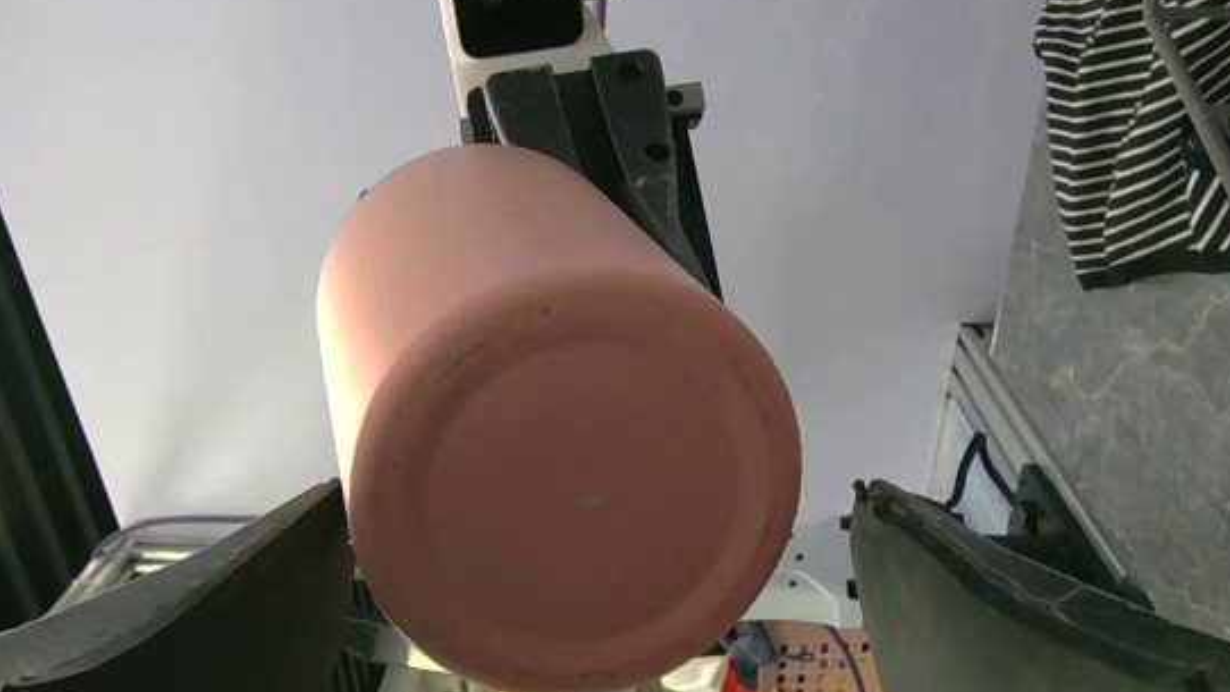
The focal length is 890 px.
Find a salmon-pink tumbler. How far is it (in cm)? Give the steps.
Position in the image: (568, 434)
Endpoints: (375, 596), (679, 269)
Size in pixels = sqrt((679 - 375)**2 + (596 - 269)**2) = 446 px
Actual size ~ 5.8 cm
Distance from the camera = focal length * actual size / size in pixels = 890 * 5.8 / 446 = 11.6 cm
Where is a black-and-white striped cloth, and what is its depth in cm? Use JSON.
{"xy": [1147, 209], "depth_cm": 47.1}
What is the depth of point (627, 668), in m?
0.12
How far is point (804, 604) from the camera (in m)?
0.58
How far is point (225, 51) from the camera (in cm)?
74.3
